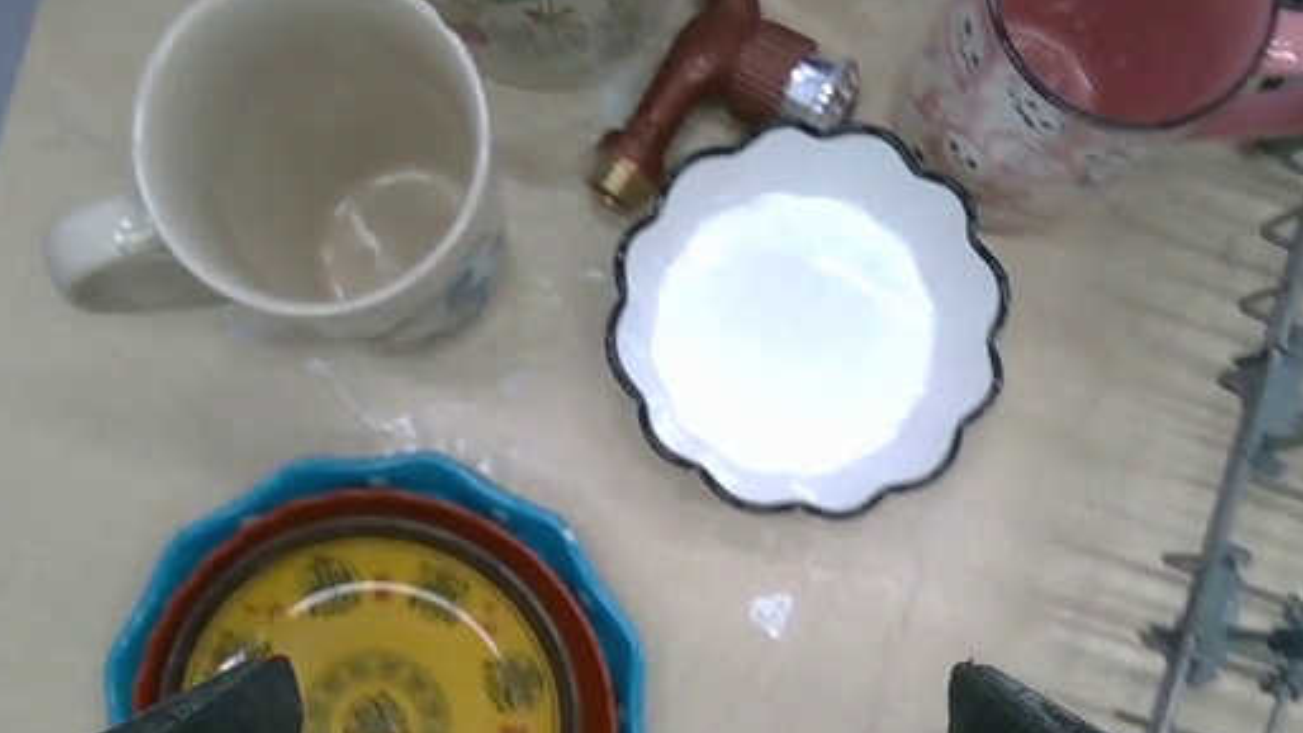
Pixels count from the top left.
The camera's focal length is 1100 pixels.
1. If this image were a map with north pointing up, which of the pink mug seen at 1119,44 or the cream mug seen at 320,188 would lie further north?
The pink mug.
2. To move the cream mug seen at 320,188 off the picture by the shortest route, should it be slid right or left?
Left.
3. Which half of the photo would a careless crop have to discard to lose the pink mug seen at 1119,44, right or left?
Right.
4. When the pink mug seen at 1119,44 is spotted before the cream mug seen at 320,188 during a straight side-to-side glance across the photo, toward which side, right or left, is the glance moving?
Left.
